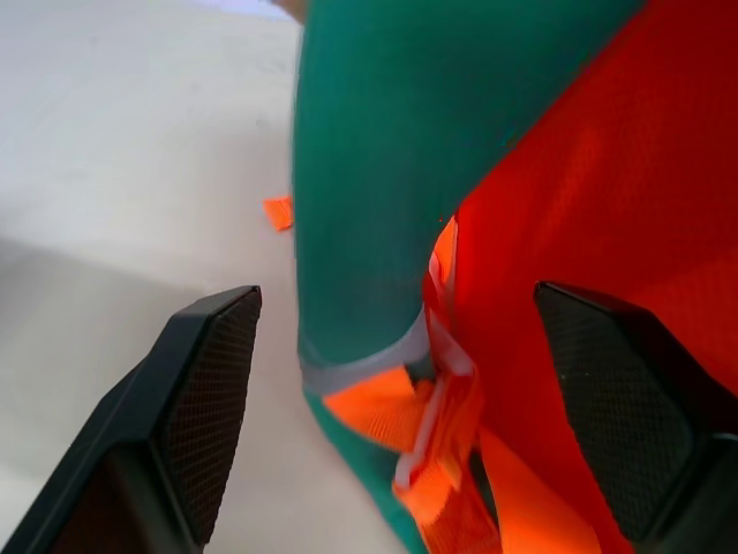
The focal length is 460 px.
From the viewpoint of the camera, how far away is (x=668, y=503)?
62mm

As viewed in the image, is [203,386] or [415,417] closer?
[203,386]

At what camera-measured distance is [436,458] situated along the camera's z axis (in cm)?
11.4

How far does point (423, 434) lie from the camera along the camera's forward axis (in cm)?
11.3

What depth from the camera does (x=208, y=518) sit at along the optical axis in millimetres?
70

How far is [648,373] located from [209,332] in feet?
0.22

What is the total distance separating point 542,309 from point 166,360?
77 millimetres

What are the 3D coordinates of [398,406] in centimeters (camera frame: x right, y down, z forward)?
(0.9, 3.4, 11.7)

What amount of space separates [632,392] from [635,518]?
1.9cm

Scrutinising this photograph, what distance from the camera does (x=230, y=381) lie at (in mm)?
81

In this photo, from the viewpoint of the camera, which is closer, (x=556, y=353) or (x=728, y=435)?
(x=728, y=435)

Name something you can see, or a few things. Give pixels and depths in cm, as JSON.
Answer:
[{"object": "orange straps", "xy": [432, 398], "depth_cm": 11.9}]

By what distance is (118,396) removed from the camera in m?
0.06

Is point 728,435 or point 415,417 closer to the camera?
point 728,435

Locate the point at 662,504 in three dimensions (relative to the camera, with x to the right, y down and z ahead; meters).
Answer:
(0.042, 0.032, 0.063)

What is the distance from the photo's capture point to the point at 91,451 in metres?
0.06

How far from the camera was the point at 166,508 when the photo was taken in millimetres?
60
